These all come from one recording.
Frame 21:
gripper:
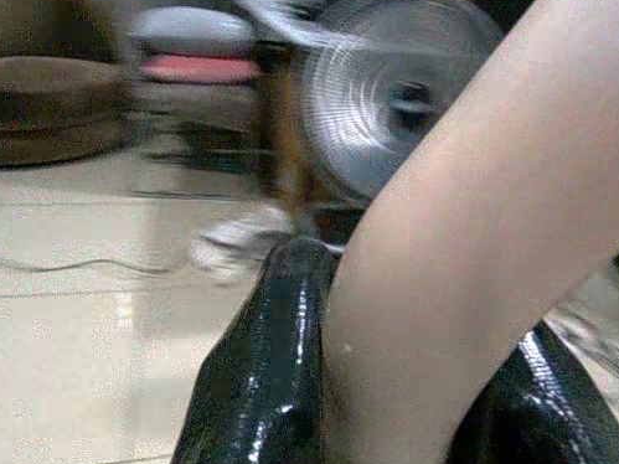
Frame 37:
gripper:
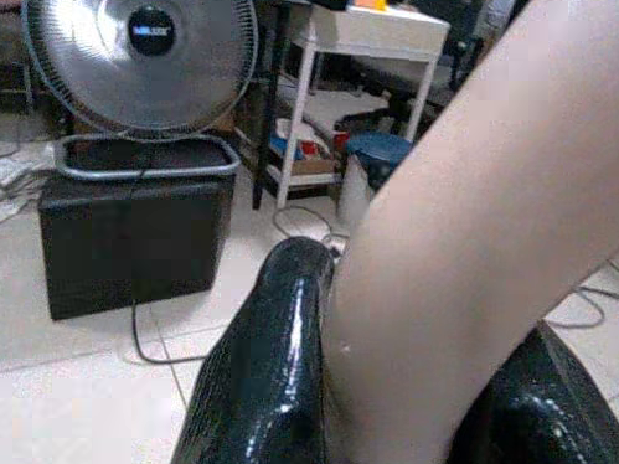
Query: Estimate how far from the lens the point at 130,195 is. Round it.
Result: roughly 97 centimeters
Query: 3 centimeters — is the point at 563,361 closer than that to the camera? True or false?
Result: false
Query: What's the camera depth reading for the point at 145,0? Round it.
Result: roughly 93 centimeters
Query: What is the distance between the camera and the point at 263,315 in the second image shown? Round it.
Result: roughly 6 centimeters
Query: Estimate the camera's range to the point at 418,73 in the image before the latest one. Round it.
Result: roughly 90 centimeters
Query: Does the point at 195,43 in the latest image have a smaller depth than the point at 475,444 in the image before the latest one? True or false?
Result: false
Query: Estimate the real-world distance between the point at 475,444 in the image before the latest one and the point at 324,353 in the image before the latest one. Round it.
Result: roughly 2 centimeters
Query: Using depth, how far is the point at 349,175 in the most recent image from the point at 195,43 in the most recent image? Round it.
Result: roughly 65 centimeters
